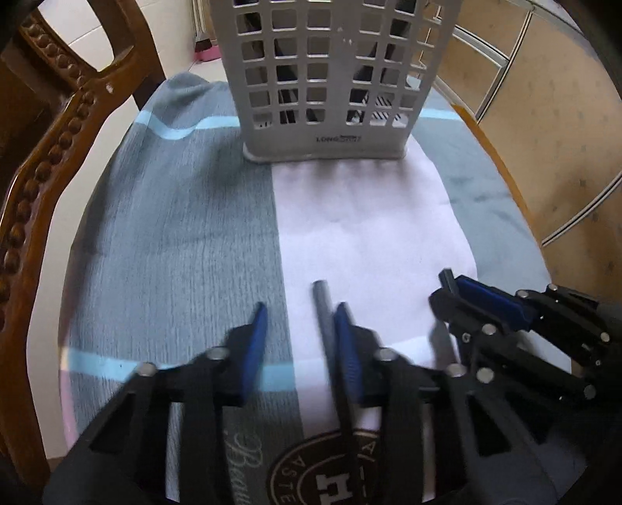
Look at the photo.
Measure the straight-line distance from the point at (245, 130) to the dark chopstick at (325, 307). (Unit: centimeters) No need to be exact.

approximately 13 cm

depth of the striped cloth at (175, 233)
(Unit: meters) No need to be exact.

approximately 0.15 m

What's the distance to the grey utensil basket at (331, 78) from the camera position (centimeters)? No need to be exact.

approximately 11 cm

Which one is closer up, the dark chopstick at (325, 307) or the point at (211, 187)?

the dark chopstick at (325, 307)

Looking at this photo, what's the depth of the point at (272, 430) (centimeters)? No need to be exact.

approximately 10 cm

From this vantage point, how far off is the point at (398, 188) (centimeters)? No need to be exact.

approximately 16 cm

